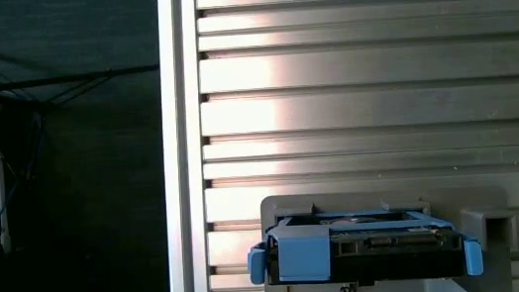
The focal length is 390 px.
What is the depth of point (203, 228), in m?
0.358
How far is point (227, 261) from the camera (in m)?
0.357
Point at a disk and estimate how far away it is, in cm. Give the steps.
Position in the image: (363, 250)
Edge pixels: (248, 251), (480, 244)
Span in pixels = √((480 - 248)² + (251 - 244)²) = 232 px
Actual span ≈ 11.3 cm
Depth = focal length × actual span / span in pixels = 390 × 11.3 / 232 = 19.0 cm
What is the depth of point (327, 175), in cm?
35.5
